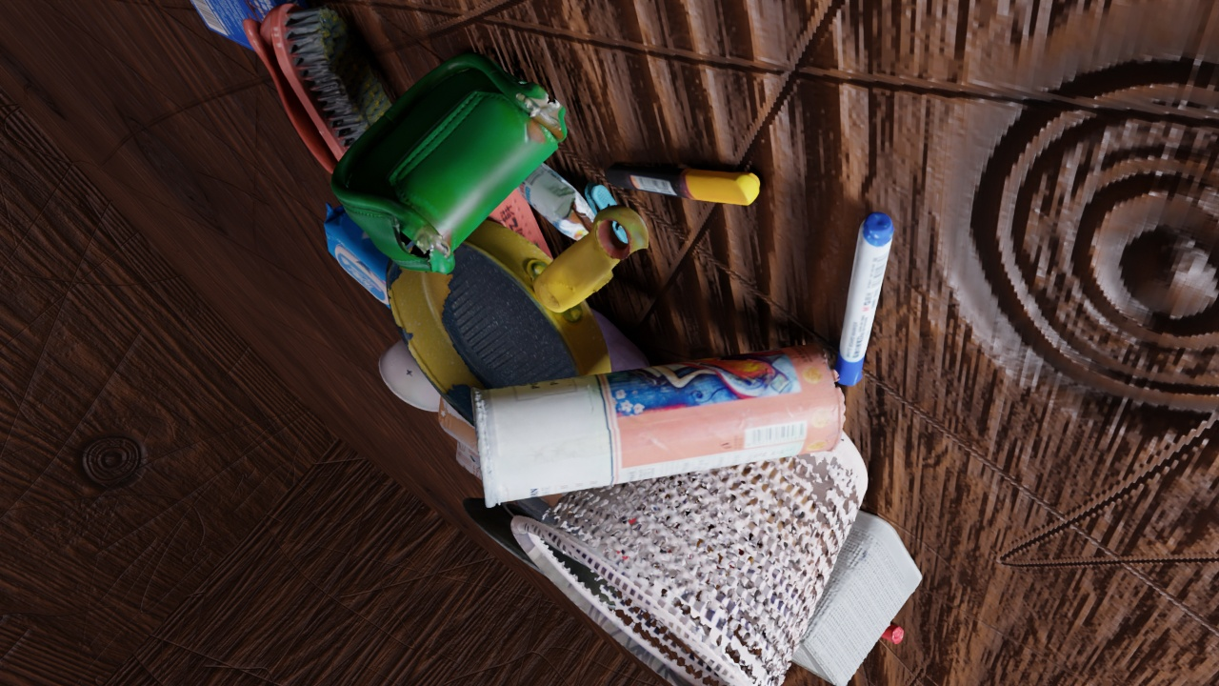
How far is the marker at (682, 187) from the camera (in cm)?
49.7
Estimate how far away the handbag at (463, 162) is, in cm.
52.5
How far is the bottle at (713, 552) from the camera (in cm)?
96.8
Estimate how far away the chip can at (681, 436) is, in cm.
52.8
